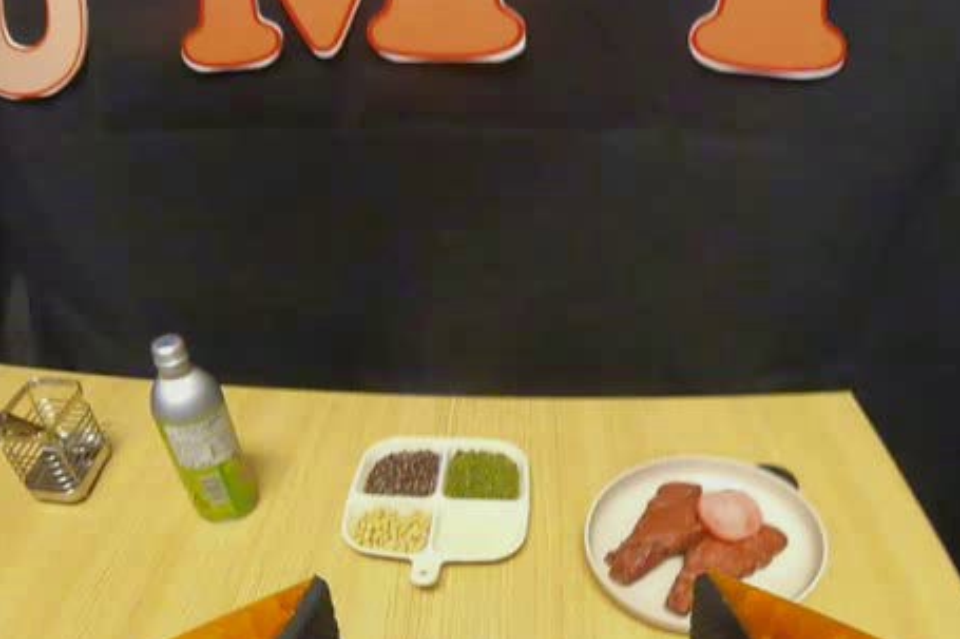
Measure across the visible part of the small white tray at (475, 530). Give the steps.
Physical span ≈ 16.5 cm
Edges: (344, 511), (528, 511)
Span in pixels = 528 − 344 = 184 px
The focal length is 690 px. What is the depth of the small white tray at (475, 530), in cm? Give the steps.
Distance = focal length × physical span ÷ span in pixels = 690 × 16.5 ÷ 184 = 61.9 cm
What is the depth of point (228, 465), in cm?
55.9
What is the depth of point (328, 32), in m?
0.62
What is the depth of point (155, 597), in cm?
47.8
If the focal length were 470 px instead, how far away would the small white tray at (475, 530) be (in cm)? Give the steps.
Distance = focal length × physical span ÷ span in pixels = 470 × 16.5 ÷ 184 = 42.1 cm
